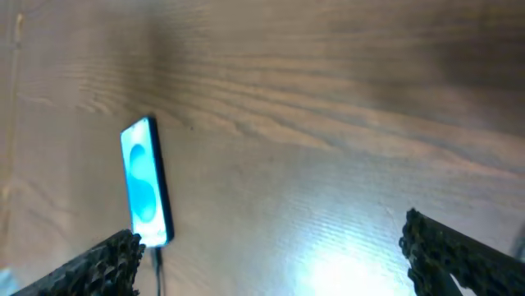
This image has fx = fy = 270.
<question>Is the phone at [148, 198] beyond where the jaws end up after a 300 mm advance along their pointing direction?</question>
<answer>no</answer>
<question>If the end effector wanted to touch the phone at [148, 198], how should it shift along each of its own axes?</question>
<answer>left 0.139 m, down 0.124 m, forward 0.201 m</answer>
